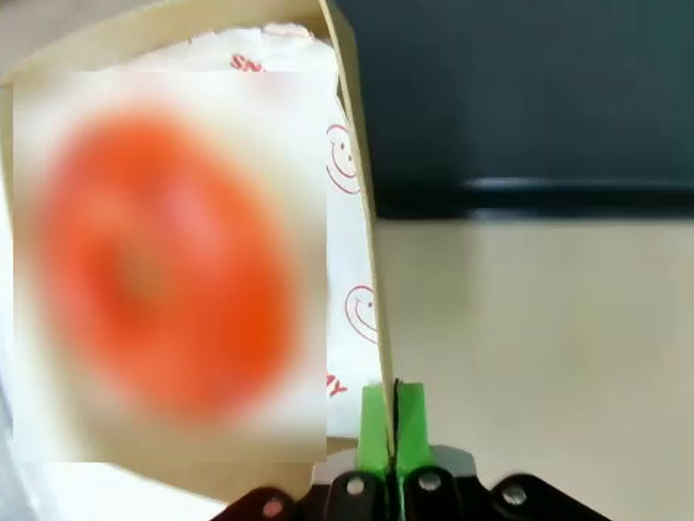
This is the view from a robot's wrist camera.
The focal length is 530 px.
camera depth of the surface at 88,188: 5.3 inches.
the surface at 639,49 distance from viewpoint: 8.2 inches.
camera depth of the surface at 581,85: 8.7 inches.
farther item, the surface at 636,116 vs the surface at 371,321: The surface at 636,116.
3D dist the surface at 636,116 to the surface at 581,85: 1.2 inches.
line length the surface at 88,188 to the surface at 353,136: 3.0 inches.
